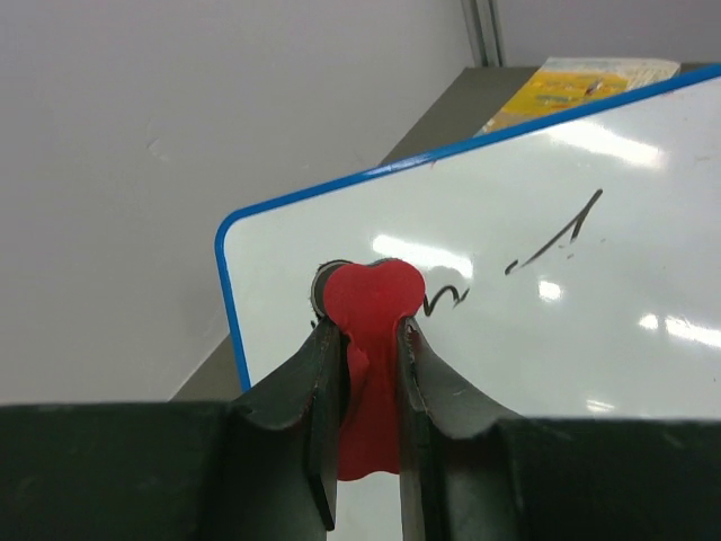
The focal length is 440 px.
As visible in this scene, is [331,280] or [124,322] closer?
[331,280]

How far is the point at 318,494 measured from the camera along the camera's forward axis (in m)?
0.079

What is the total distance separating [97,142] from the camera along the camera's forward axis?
1.004 ft

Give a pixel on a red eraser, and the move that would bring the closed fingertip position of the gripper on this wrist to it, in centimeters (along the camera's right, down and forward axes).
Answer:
(370,338), offset (0.0, 0.1, -1.5)

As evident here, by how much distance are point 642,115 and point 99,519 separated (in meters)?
0.268

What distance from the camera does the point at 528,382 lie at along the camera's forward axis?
230mm

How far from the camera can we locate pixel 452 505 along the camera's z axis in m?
0.054

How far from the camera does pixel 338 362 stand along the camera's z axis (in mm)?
112

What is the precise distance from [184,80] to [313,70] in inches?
5.15

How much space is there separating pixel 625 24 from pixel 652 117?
34.0 centimetres

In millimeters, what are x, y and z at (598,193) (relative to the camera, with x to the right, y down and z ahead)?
(121, -41, 228)

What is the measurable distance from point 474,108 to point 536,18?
13.7cm

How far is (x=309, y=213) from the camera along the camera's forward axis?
25.3 cm

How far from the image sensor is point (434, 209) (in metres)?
0.246

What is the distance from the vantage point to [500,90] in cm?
52.1

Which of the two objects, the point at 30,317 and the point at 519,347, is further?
the point at 30,317

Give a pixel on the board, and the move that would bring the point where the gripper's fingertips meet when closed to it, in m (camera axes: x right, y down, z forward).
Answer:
[541,327], offset (0.091, 0.010, 0.081)

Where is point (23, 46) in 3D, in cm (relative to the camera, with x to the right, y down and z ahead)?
(-20.6, -13.5, 26.2)

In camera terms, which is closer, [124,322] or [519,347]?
[519,347]
